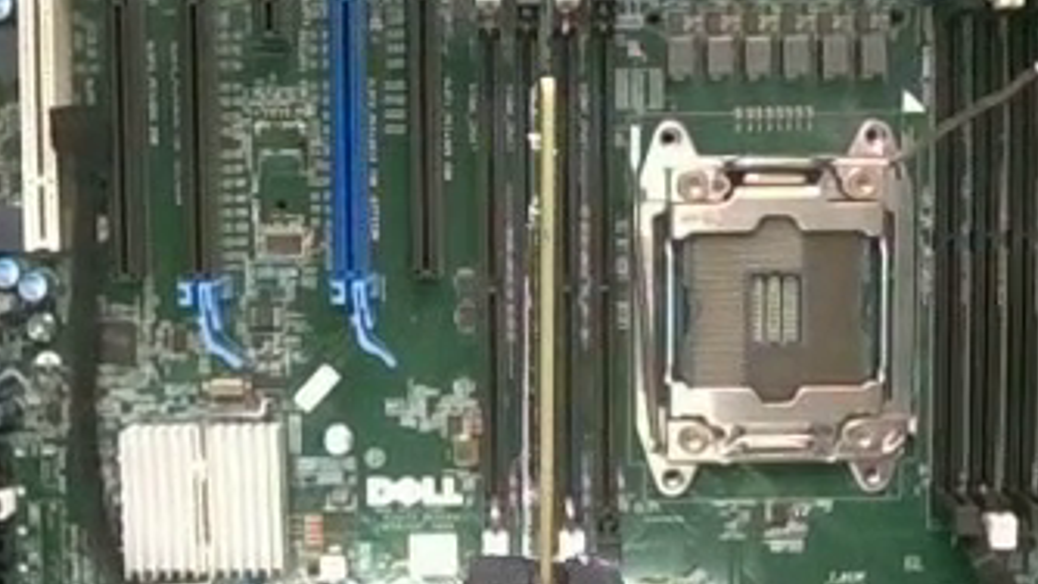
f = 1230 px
The width of the small heat sink at (200, 495) is 4.5 centimetres.
The silver socket at (766, 302) has a depth from the camera of 33.7 centimetres.
Relative to the camera, the green board at (271, 268) sits at a depth of 34.0 centimetres.
